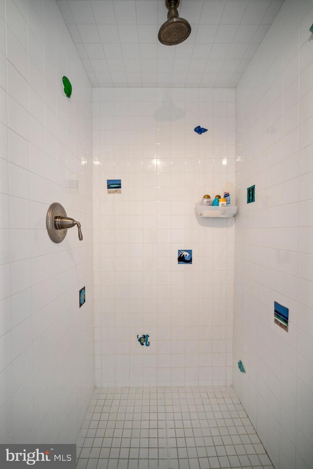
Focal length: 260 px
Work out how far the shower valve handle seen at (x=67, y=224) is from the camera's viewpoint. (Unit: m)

The depth is 1.137 meters.

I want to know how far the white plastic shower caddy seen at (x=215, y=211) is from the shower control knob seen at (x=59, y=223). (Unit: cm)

~93.2 centimeters

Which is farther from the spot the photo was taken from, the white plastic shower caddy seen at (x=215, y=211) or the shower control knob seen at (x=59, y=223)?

I'd go with the white plastic shower caddy.

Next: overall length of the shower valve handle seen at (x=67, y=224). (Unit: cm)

My estimate is 13.9 centimeters.

